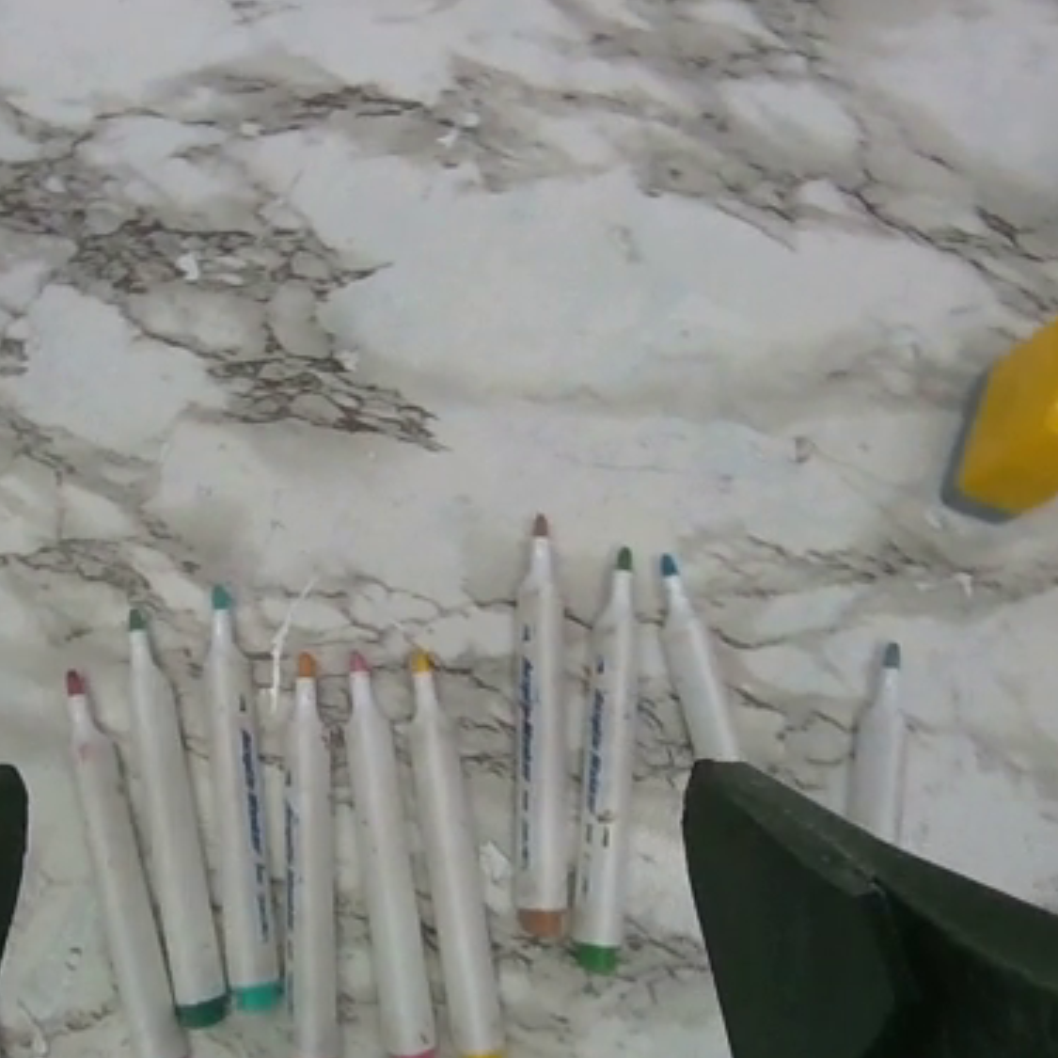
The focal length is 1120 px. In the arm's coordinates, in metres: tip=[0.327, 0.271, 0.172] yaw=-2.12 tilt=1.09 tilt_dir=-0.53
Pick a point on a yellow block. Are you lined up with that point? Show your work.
Yellow block: pixel (1056, 402)
Spot straight below the gripper: (395, 831)
Gap right in the picture ≈ 0.160 m
Gap up in the picture ≈ 0.097 m
Picture right, in the arm's axes = (cos(yaw), sin(yaw)) = (cos(-2.12), sin(-2.12)) = (-0.522, -0.853)
Picture up, in the arm's axes = (-sin(yaw), cos(yaw)) = (0.853, -0.522)
Move = gap right × picture right + gap up × picture up = 0.160 × (-0.522, -0.853) + 0.097 × (0.853, -0.522) = (-0.001, -0.187) m
Target = tip + move = (0.327, 0.271) + (-0.001, -0.187) = (0.326, 0.084) m
Length of the move = √((-0.001)² + (-0.187)²) = 0.187 m
Lined up (within 0.02 m)? 0.187 ≥ 0.02, so no
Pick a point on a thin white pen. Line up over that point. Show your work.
Thin white pen: pixel (404, 994)
Spot straight below the gripper: (395, 831)
Gap right in the picture ≈ 0.002 m
Gap up in the picture ≈ -0.041 m
Picture right, in the arm's axes = (cos(yaw), sin(yaw)) = (cos(-2.12), sin(-2.12)) = (-0.522, -0.853)
Picture up, in the arm's axes = (-sin(yaw), cos(yaw)) = (0.853, -0.522)
Move = gap right × picture right + gap up × picture up = 0.002 × (-0.522, -0.853) + (-0.041) × (0.853, -0.522) = (-0.036, 0.020) m
Target = tip + move = (0.327, 0.271) + (-0.036, 0.020) = (0.291, 0.291) m
Length of the move = √((-0.036)² + 0.020²) = 0.041 m
Already lined up (within 0.02 m)? 0.041 ≥ 0.02, so no
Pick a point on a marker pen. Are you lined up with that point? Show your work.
Marker pen: pixel (461, 912)
Spot straight below the gripper: (395, 831)
Gap right in the picture ≈ 0.017 m
Gap up in the picture ≈ -0.021 m
Picture right, in the arm's axes = (cos(yaw), sin(yaw)) = (cos(-2.12), sin(-2.12)) = (-0.522, -0.853)
Picture up, in the arm's axes = (-sin(yaw), cos(yaw)) = (0.853, -0.522)
Move = gap right × picture right + gap up × picture up = 0.017 × (-0.522, -0.853) + (-0.021) × (0.853, -0.522) = (-0.027, -0.004) m
Target = tip + move = (0.327, 0.271) + (-0.027, -0.004) = (0.300, 0.267) m
Length of the move = √((-0.027)² + (-0.004)²) = 0.027 m
Lined up (within 0.02 m)? 0.027 ≥ 0.02, so no
